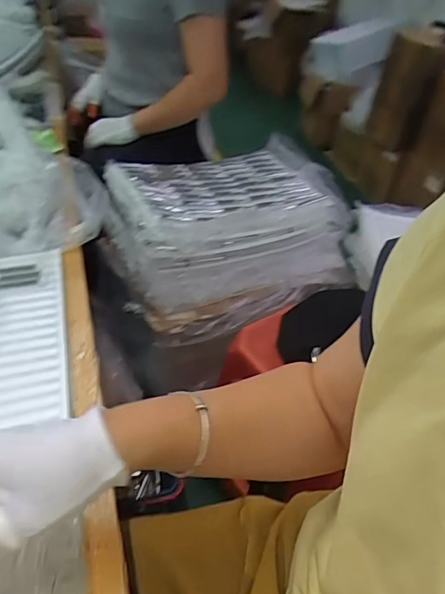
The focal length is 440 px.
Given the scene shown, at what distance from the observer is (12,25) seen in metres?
1.571

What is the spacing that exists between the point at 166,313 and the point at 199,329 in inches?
2.79

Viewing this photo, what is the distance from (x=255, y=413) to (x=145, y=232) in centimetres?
51.9

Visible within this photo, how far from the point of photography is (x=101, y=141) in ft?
3.789

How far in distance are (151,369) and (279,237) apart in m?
0.410

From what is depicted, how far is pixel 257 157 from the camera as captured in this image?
1.166m

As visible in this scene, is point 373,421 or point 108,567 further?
point 108,567

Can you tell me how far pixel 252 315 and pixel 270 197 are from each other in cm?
28.9

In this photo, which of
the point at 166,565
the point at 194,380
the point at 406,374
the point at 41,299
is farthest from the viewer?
the point at 194,380

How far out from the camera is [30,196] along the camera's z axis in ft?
2.171

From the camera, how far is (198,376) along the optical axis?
40.69 inches

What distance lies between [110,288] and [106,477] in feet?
2.515

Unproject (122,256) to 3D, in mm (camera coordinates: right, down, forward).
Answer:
(-203, -82, 890)

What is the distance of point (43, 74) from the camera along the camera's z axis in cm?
122.0

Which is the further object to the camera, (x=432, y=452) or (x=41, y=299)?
(x=41, y=299)

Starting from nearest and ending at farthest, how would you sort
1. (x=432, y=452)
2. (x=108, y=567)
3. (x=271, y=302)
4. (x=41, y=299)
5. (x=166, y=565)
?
(x=432, y=452), (x=108, y=567), (x=166, y=565), (x=41, y=299), (x=271, y=302)

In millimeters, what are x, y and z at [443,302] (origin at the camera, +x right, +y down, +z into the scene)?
(116, 3, 231)

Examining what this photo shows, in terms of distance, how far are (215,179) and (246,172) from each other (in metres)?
0.091

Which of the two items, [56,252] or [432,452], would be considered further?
[56,252]

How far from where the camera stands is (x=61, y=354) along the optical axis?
1.613 feet

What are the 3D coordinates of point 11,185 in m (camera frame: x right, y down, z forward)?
(-0.323, -0.169, 0.672)

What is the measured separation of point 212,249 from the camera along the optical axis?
87.7 centimetres

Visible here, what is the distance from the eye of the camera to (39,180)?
2.239 ft
